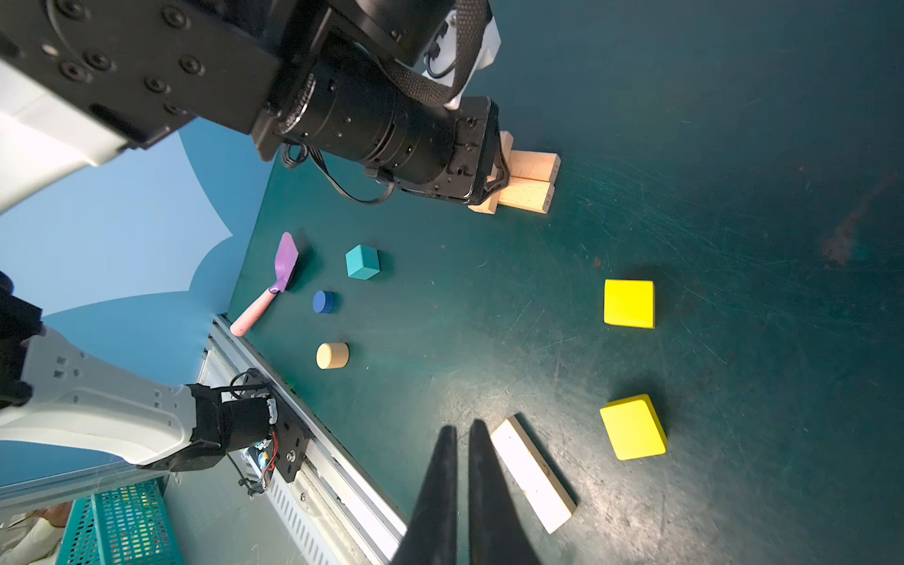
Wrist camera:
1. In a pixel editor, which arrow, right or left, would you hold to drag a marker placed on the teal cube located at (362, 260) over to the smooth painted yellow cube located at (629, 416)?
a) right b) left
a
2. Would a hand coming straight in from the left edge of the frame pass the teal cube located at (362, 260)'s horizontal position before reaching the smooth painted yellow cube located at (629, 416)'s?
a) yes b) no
a
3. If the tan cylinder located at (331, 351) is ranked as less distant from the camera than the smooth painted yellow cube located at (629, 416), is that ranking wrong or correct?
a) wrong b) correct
a
